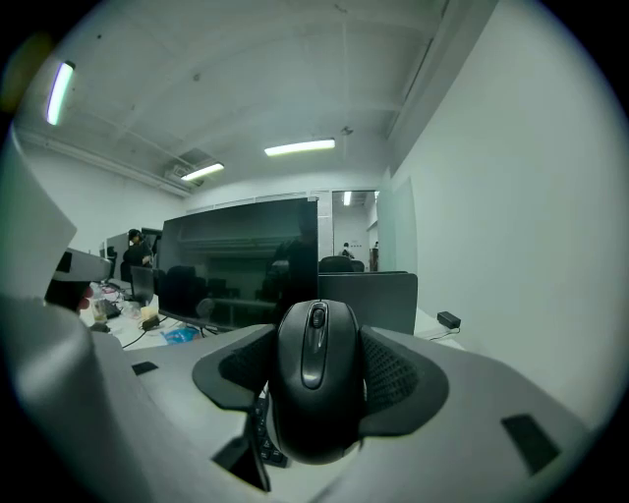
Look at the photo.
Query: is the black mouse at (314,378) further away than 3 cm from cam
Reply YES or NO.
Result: YES
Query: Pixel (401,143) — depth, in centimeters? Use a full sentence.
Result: Pixel (401,143) has a depth from the camera of 240.6 cm.
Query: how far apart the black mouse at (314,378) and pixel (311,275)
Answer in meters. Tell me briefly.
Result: Straight-line distance, the black mouse at (314,378) to pixel (311,275): 0.274 m.
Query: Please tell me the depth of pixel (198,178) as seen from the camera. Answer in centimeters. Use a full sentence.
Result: Pixel (198,178) has a depth from the camera of 363.2 cm.
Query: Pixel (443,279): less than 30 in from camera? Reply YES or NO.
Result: NO
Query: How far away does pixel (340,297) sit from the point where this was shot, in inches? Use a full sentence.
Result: The distance from the camera to pixel (340,297) is 16.1 in.
